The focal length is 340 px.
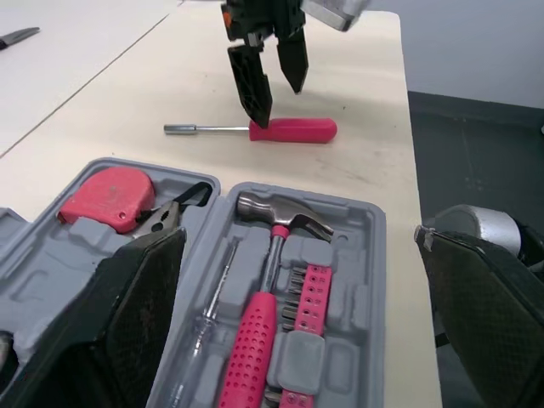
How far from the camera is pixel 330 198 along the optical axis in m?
0.253

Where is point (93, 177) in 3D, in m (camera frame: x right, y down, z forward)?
(-0.149, -0.023, 0.273)

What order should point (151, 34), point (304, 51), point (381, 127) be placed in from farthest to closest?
point (151, 34), point (381, 127), point (304, 51)

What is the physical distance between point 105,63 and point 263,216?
0.358 metres

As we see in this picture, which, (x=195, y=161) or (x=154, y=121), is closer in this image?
(x=195, y=161)

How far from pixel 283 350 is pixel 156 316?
0.123m

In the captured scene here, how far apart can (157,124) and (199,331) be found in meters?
0.238

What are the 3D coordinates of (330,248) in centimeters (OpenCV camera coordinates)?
(3.6, 2.9, 22.6)

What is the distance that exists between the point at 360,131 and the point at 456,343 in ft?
0.956

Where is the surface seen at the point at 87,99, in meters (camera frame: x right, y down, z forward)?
(-0.220, -0.124, 0.388)

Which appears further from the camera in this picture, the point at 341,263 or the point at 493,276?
the point at 341,263

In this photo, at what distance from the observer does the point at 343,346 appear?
0.639ft

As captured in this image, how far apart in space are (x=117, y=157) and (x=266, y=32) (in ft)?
0.583

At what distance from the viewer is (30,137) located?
0.339 metres

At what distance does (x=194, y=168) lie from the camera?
0.307m

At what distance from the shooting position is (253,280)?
214mm

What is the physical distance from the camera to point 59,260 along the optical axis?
235mm

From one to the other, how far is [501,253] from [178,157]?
28.8 centimetres

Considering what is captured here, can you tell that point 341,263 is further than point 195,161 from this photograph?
No

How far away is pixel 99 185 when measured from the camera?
266 mm

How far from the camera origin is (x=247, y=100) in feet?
0.953

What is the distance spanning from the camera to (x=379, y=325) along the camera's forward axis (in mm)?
189

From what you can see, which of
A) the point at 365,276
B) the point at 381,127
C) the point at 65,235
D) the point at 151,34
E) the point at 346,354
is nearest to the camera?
the point at 346,354
